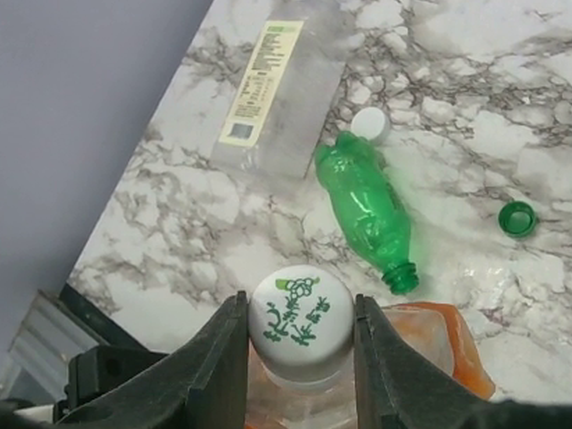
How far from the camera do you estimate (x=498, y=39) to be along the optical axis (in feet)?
1.708

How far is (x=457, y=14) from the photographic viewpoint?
1.819ft

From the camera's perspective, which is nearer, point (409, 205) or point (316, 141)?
point (409, 205)

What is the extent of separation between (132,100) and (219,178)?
0.208 meters

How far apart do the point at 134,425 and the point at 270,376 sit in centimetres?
8.4

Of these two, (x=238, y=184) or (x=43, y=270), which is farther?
(x=43, y=270)

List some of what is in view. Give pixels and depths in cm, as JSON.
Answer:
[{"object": "white cap", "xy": [294, 304], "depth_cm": 14.3}, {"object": "tabletop", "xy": [547, 321], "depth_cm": 42.0}]

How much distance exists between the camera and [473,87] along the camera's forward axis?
1.703 feet

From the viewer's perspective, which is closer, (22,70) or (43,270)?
(22,70)

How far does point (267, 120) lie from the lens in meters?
0.537

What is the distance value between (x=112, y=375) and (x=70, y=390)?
0.018m

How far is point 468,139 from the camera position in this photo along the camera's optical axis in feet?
1.659

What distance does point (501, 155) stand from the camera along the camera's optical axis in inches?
19.04

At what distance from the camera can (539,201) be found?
45.3cm

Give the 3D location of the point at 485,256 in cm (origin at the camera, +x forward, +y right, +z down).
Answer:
(46.4, 17.4, 3.7)

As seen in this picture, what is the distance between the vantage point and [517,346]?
1.401 ft

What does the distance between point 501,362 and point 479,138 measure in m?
0.205

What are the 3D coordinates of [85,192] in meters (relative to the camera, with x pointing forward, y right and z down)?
(0.767, -0.272, -0.029)
